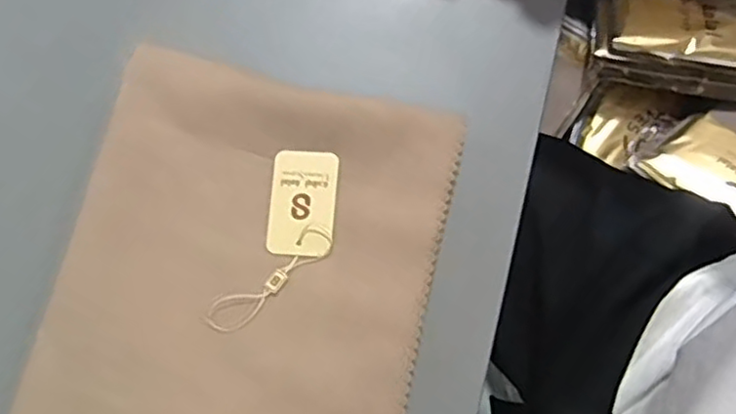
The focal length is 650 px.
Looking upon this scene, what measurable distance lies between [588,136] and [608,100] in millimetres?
70

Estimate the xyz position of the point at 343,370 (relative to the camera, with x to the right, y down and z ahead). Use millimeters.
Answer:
(-14, 93, 370)

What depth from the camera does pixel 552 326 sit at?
468 millimetres

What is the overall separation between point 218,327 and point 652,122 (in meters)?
0.843

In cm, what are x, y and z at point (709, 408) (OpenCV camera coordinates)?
(17.2, 10.2, 32.9)

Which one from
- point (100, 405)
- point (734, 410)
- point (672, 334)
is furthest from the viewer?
point (672, 334)

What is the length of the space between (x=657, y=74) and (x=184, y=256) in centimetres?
78.2

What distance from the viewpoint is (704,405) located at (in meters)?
0.333

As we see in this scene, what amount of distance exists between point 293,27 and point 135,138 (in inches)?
5.44

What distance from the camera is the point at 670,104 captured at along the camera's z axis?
3.264 feet

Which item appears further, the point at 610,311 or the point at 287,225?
the point at 610,311

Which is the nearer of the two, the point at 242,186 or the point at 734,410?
the point at 734,410

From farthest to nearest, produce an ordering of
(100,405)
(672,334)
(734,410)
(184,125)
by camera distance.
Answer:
(672,334), (184,125), (100,405), (734,410)

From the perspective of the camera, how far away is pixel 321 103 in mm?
410

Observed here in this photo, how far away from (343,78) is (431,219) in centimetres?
12.9

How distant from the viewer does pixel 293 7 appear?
18.09 inches

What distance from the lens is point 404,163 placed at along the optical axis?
0.396 m

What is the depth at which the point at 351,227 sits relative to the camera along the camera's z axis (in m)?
0.394

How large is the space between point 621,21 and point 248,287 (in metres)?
0.751

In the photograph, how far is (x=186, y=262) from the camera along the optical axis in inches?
15.32

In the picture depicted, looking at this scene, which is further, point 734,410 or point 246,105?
point 246,105

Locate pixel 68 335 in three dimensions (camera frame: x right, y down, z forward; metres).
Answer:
(-0.166, 0.071, 0.363)

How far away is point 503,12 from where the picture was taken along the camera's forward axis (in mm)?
441
